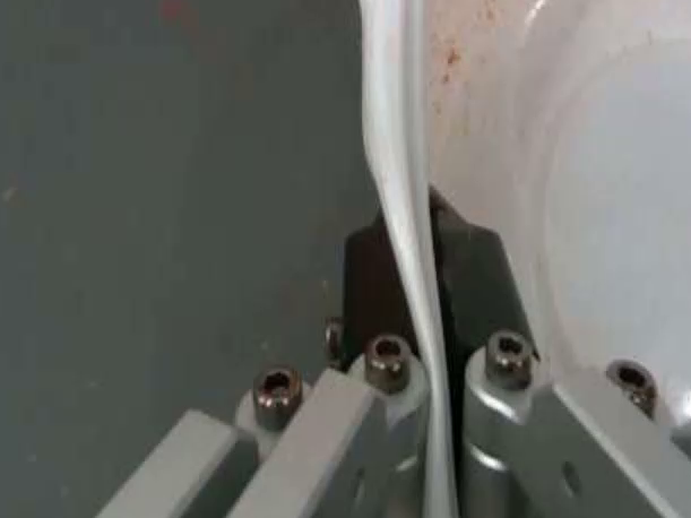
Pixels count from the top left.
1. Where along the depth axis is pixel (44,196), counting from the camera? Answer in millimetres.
Around 183 mm.
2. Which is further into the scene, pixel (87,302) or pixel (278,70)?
Pixel (278,70).
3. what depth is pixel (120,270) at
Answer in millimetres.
Around 178 mm.
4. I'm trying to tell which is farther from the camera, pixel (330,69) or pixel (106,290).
Pixel (330,69).
